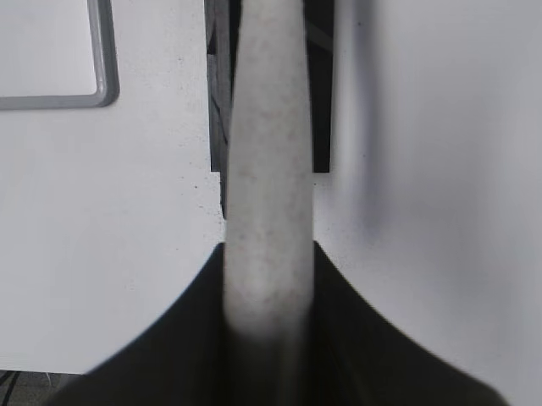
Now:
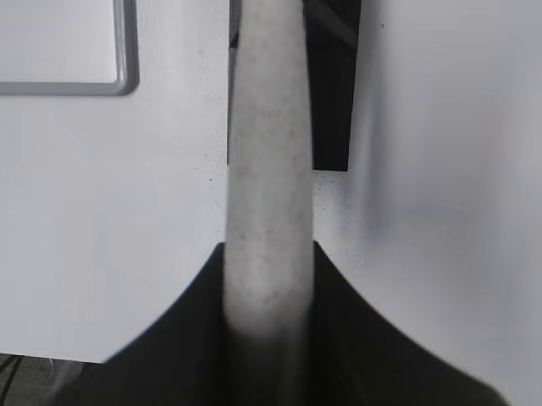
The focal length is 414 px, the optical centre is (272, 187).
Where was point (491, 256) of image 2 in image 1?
[475, 250]
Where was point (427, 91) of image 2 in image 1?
[404, 90]
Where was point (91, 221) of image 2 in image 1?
[77, 233]
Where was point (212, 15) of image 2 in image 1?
[189, 24]
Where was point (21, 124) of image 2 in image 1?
[3, 139]
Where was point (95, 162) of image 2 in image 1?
[78, 174]
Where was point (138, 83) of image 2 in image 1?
[118, 94]
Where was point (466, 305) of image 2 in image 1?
[453, 300]
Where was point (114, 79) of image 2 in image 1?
[94, 91]
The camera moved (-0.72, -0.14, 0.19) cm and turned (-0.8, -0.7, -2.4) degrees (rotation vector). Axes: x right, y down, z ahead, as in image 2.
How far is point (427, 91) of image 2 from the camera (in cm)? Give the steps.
In image 1: (404, 90)
Lens distortion: small
Without the rotation = (404, 90) rotated by (0.8, 0.7, 2.4) degrees = (414, 89)
Disparity in x = 414 - 427 = -13 px
Pixels from centre = 414 - 272 = 142 px
Depth = (focal length × move right - pixels from centre × move ahead) / disparity = (414 × (-0.72) - 142 × 0.19) / (-13) = (-298.08 - 26.98) / (-13) = -325.06 / (-13) = 25.0 cm
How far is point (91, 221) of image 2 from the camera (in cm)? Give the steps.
In image 1: (77, 233)
Lens distortion: small
Without the rotation = (77, 233) rotated by (0.8, 0.7, 2.4) degrees = (82, 219)
Disparity in x = 82 - 91 = -9 px, too small to triangulate
Estimated depth ≈ 29.2 cm
